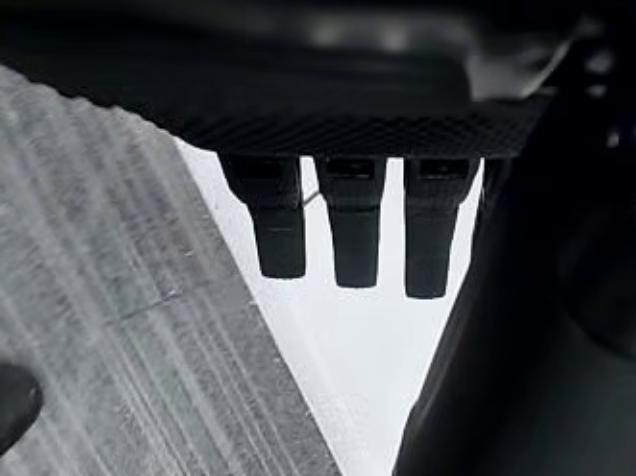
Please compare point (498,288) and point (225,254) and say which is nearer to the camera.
Of the two, point (498,288) and point (225,254), the one nearest the camera is point (498,288).
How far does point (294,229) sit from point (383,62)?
Straight-line distance, point (383,62) to point (294,229): 110 mm.
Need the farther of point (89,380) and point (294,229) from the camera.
Of the two, point (89,380) and point (294,229), the farther is point (89,380).
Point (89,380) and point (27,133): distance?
Point (89,380) and point (27,133) sit about 248 mm from each other.
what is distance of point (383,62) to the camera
Relative to the camera, point (383,62) sits at a depth of 51 mm.
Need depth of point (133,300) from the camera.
The camera sees point (133,300) at a depth of 612 mm.
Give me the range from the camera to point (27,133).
Point (27,133) has a depth from the camera of 618 mm.
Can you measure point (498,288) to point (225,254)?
Between point (498,288) and point (225,254), the distance is 627 mm.
